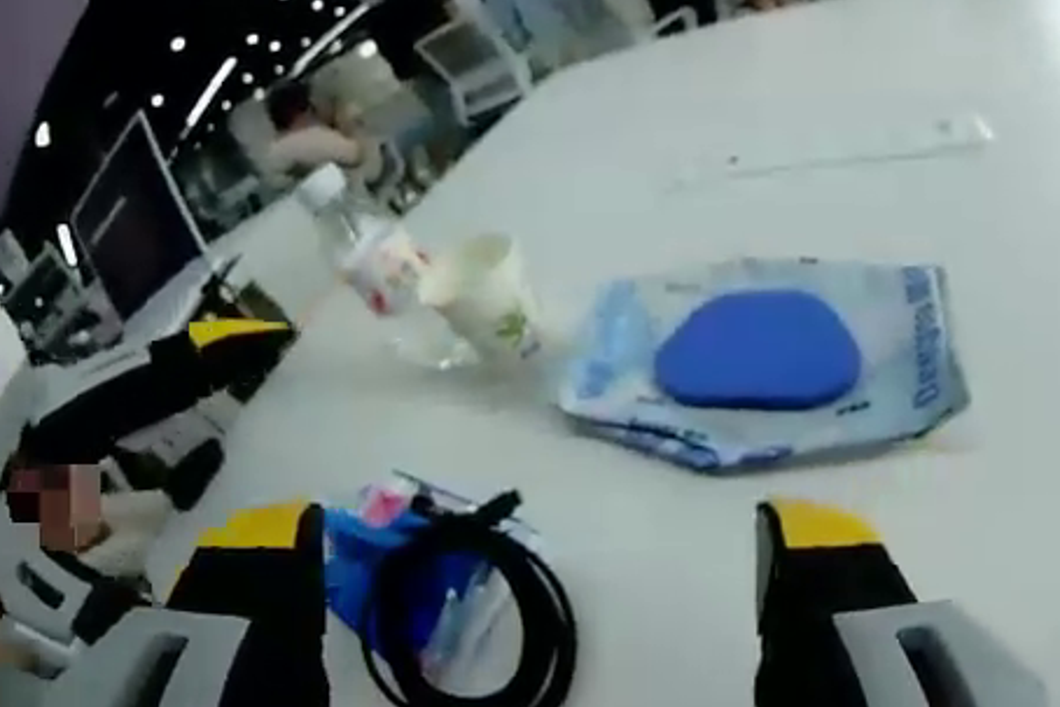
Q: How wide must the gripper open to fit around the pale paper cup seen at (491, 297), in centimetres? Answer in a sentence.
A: A grasp on the pale paper cup seen at (491, 297) requires a jaw opening of about 5.4 cm.
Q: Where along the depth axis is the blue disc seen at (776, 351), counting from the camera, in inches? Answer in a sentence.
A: Looking through the camera, the blue disc seen at (776, 351) is about 8.9 in away.
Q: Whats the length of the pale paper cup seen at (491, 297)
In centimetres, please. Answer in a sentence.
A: The real-world length of the pale paper cup seen at (491, 297) comes to approximately 8.7 cm.
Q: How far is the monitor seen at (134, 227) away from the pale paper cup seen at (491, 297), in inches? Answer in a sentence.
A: The straight-line distance between the monitor seen at (134, 227) and the pale paper cup seen at (491, 297) is 24.6 in.
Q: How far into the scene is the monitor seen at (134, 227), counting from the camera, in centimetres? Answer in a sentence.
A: The camera is separated from the monitor seen at (134, 227) by 54.7 cm.
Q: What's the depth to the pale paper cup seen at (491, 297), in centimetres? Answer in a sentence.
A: Looking through the camera, the pale paper cup seen at (491, 297) is about 29.3 cm away.
